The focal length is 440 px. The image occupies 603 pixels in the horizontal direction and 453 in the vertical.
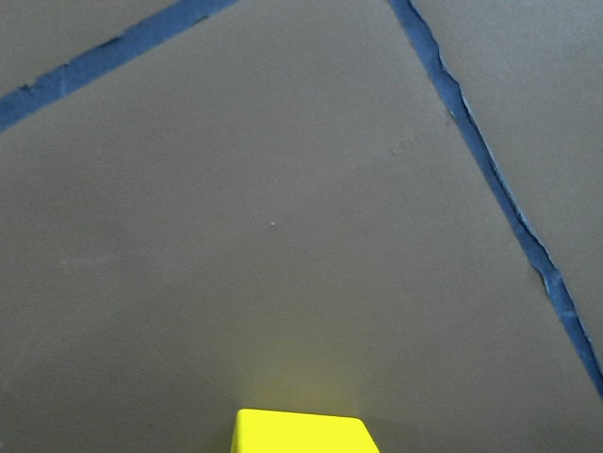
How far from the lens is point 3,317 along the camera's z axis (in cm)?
15.2

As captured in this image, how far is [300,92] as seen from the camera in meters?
0.16

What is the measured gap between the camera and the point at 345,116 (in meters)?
0.16

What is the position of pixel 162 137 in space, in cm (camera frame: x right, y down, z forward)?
(-5.0, -3.3, 15.6)

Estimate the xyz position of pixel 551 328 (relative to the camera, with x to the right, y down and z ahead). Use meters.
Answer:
(0.103, 0.041, 0.180)

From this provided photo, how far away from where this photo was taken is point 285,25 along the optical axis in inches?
6.30

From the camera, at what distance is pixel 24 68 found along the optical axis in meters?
0.15

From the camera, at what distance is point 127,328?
0.16 m

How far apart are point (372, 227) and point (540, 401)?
102 mm

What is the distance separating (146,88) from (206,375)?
0.10 metres

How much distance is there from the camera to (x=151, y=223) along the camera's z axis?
0.16 meters

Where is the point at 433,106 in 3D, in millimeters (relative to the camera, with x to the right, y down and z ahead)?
(51, -47, 169)

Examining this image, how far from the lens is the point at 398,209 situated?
6.64 inches

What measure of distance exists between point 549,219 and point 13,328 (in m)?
0.21

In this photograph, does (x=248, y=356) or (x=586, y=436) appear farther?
(x=586, y=436)

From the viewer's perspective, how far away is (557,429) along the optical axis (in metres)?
0.18

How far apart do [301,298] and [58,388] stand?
0.09 metres

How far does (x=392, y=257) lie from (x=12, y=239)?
13.6cm

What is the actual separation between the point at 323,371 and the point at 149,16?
5.65 inches
